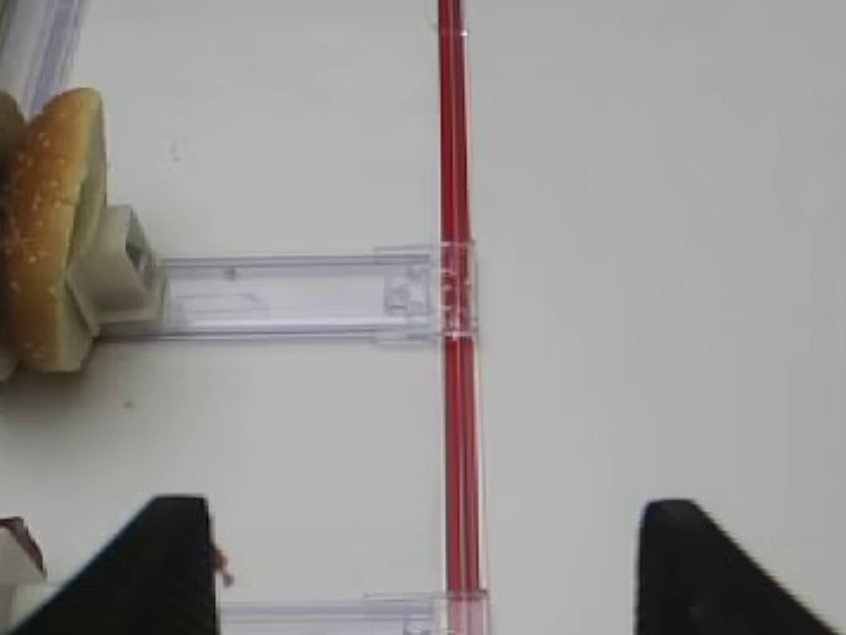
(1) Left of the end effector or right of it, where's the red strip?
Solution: right
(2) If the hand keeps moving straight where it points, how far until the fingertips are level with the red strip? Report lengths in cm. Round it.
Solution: 23
